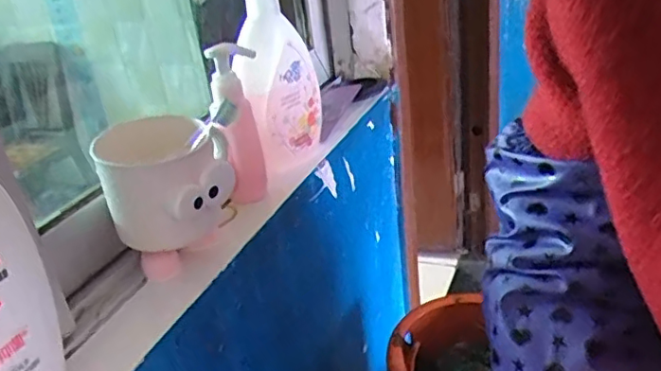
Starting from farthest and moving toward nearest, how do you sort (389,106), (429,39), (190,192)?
1. (429,39)
2. (389,106)
3. (190,192)

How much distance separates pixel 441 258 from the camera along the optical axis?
6.205 feet

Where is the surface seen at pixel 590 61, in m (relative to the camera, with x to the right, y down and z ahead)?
(0.103, -0.049, 0.233)

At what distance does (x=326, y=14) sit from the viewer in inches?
32.20

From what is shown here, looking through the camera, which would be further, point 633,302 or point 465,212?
point 465,212

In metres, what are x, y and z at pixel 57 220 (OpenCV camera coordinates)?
(-0.206, 0.026, 0.443)

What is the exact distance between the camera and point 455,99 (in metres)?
1.737

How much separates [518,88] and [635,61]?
59.20 inches

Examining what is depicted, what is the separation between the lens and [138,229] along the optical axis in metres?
0.429

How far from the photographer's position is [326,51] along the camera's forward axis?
842 millimetres

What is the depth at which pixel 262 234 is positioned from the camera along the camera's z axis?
0.523 m

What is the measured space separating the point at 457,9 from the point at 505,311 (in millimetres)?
1422

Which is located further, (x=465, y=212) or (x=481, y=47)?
(x=465, y=212)

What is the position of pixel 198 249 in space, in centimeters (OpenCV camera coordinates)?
(-11.0, 5.3, 49.1)

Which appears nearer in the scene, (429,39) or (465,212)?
(429,39)

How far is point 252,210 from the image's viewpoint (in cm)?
55.9

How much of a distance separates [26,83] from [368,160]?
2.276m

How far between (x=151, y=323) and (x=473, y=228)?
1546 mm

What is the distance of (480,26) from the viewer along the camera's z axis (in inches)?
63.44

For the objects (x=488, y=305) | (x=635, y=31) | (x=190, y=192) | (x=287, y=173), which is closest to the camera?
(x=635, y=31)

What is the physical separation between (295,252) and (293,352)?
105mm

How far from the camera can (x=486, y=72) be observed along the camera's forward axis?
165.4 cm

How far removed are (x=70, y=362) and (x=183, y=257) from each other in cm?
11.7
